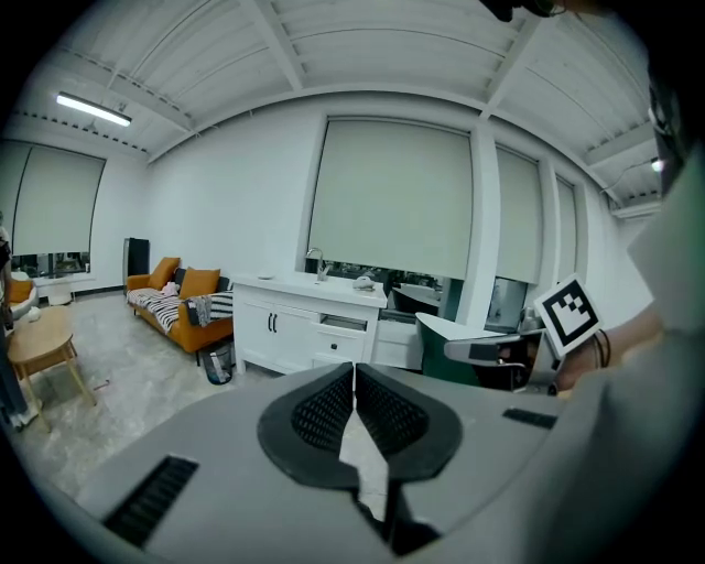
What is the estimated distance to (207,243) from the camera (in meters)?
1.595

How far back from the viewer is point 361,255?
1.544 metres

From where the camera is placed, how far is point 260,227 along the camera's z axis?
1.467 m

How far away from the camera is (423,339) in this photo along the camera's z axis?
37.82 inches

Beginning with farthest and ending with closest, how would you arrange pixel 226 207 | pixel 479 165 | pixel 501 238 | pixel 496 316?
pixel 496 316 > pixel 226 207 > pixel 501 238 > pixel 479 165

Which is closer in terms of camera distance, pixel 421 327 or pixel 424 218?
pixel 421 327

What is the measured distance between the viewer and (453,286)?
5.630ft

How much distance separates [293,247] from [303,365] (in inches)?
38.83

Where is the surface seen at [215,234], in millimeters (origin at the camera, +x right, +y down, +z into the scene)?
(-1574, -559, 1564)

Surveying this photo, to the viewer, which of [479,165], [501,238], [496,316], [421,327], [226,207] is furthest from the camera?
[496,316]

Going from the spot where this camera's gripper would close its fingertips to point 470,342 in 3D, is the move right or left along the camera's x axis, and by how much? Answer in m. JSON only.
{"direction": "right", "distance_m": 0.135}

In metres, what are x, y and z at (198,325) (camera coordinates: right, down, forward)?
(-1.190, 0.336, 1.002)

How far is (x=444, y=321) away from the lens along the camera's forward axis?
1.215 metres

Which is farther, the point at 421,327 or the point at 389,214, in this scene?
the point at 389,214

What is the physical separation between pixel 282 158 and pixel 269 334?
1656mm

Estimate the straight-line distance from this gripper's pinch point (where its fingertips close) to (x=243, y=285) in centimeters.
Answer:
116.2

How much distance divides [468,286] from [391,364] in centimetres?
101.7

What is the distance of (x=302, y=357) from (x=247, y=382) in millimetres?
560

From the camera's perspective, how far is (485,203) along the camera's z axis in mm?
1193

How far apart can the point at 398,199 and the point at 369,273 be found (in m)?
0.773

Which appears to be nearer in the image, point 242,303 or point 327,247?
point 242,303

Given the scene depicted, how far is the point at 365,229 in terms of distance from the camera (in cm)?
151.9

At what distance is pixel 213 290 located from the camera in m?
1.468

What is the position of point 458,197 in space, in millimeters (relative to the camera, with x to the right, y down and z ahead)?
(1049, -834, 1366)

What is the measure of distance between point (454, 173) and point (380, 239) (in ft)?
3.450

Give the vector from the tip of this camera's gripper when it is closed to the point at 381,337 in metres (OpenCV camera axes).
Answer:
(0.256, 0.437, 1.311)

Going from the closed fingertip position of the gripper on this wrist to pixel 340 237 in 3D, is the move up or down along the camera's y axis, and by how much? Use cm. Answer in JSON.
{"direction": "up", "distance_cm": 48.6}
